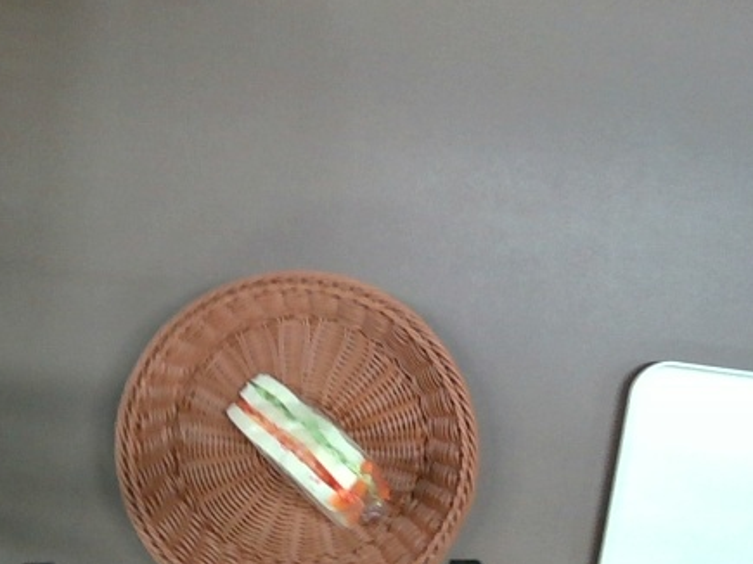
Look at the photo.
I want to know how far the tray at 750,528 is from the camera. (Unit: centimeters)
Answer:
About 60.4 cm.
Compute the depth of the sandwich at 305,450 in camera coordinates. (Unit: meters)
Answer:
It's 0.502 m away.
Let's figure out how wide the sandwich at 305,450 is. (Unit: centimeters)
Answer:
About 5.0 cm across.
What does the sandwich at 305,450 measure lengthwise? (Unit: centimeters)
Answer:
It's about 15.7 cm long.
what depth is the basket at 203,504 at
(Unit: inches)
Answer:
Estimated at 23.1 in.
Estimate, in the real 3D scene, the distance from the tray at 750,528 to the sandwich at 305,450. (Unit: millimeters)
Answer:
About 420 mm apart.
